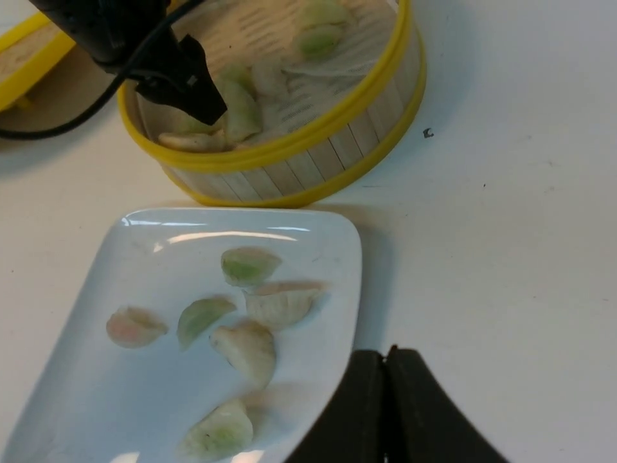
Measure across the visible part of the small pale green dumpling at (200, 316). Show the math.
Real size: about 4.3 cm
Edges: (177, 335), (223, 298)
Size in pixels = sqrt((223 - 177)^2 + (335 - 298)^2) = 59 px
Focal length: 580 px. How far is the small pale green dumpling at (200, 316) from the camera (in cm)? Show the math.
Distance = focal length * real size / size in pixels = 580 * 4.3 / 59 = 42.3 cm
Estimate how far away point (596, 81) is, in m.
0.443
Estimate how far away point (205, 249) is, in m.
0.465
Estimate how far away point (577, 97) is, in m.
0.441
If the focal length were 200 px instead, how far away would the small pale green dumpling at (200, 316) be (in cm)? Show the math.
Distance = focal length * real size / size in pixels = 200 * 4.3 / 59 = 14.6 cm
